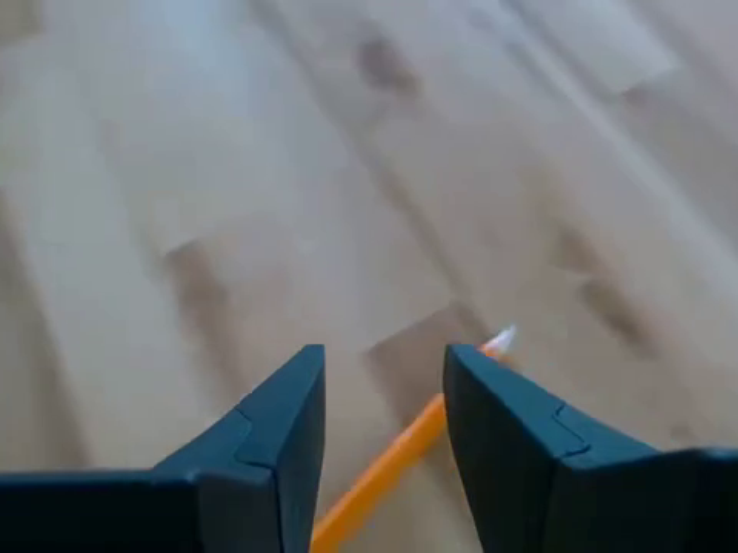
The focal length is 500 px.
Q1. After a 60 mm push forward along its pointing axis, is the end effector still shy of the orange pencil at pixel (395, 453)? Answer yes or no.
A1. No

Q2. Within 30 mm, is the end effector aimed at the orange pencil at pixel (395, 453)? Answer yes or no.
A2. No

